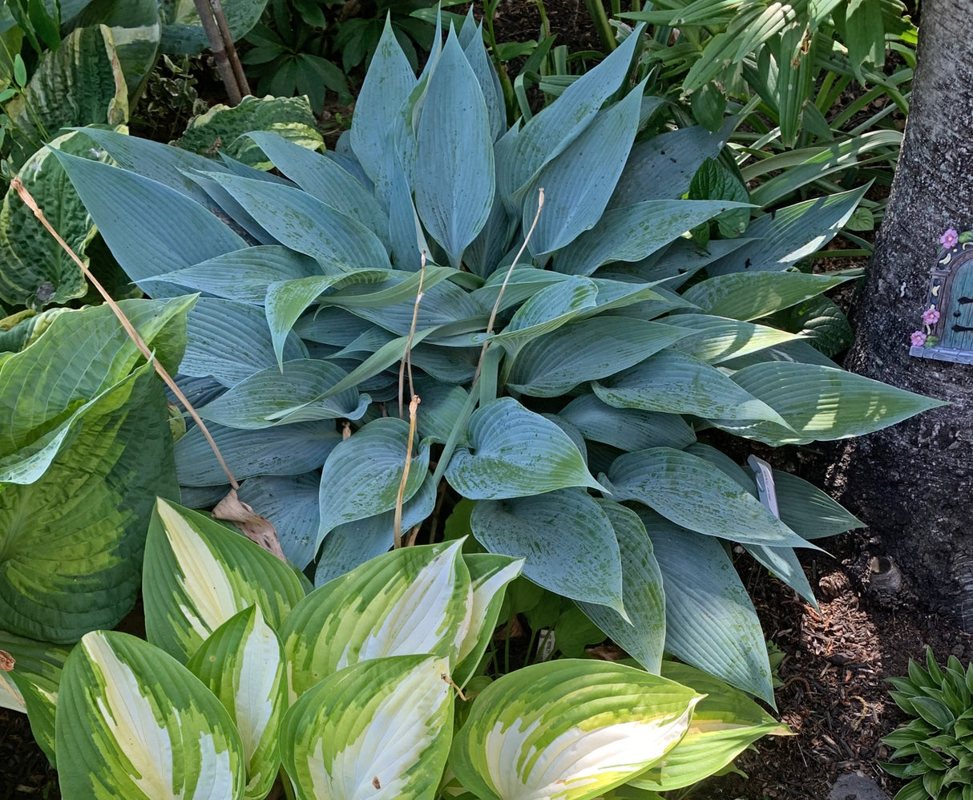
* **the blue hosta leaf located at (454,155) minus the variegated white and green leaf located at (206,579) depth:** 0.8 feet.
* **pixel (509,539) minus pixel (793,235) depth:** -0.8 feet.
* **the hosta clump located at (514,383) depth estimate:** 4.6 feet.
